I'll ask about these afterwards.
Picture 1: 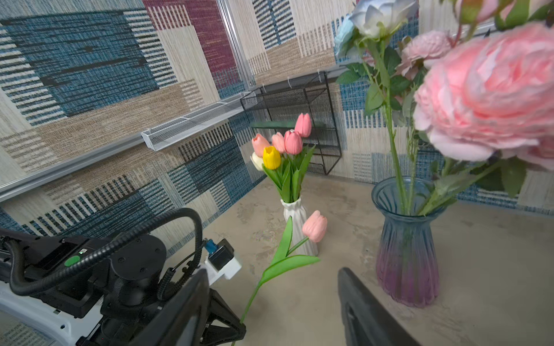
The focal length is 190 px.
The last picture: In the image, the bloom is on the right.
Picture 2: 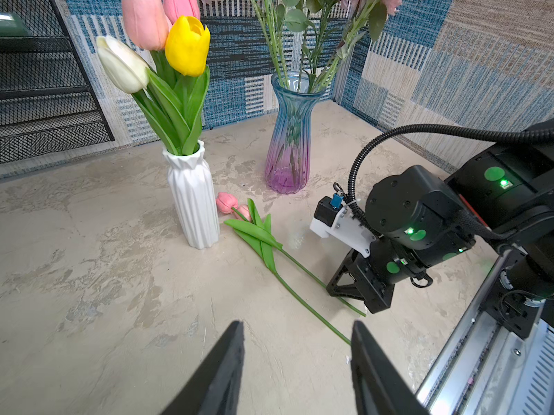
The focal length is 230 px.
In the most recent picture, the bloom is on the left.
